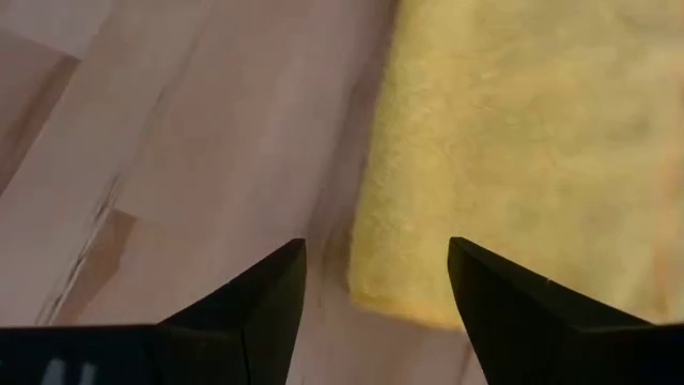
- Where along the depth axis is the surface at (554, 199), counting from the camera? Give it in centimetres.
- About 16.2 cm.
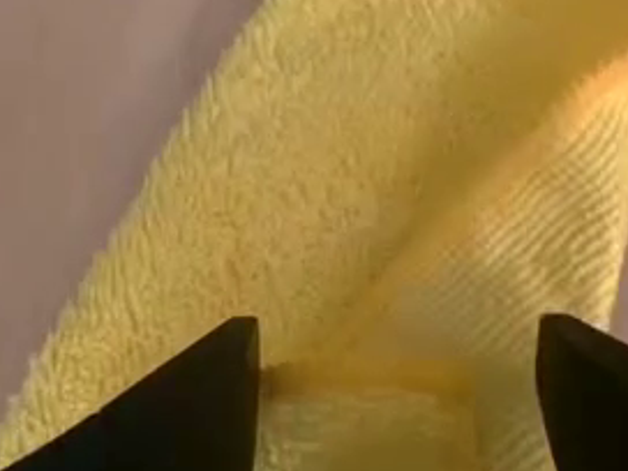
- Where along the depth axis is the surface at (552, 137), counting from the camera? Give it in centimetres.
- About 13.3 cm.
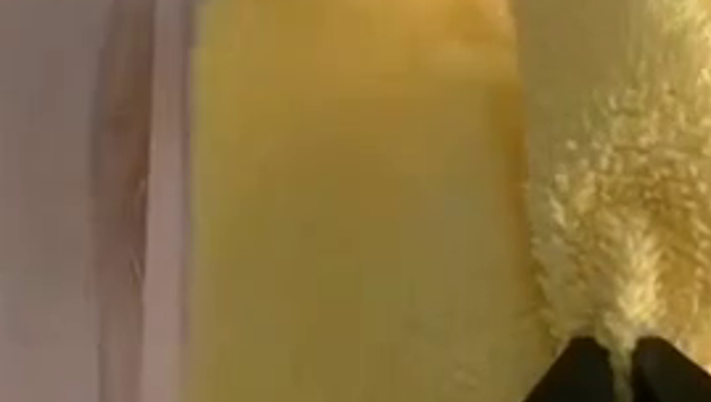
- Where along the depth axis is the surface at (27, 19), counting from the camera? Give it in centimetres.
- About 26.4 cm.
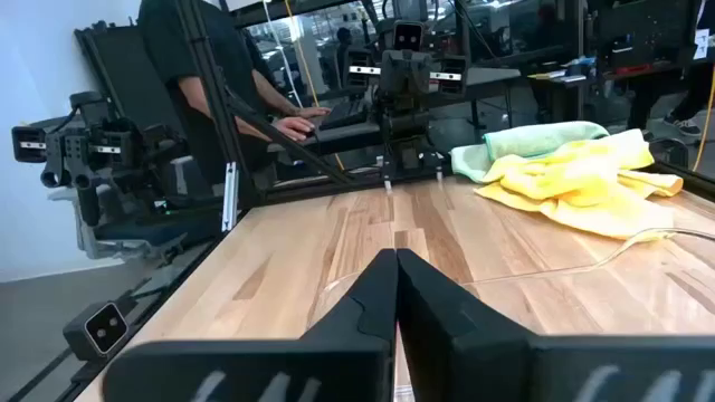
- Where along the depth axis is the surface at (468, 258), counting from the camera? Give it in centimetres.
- About 44.6 cm.
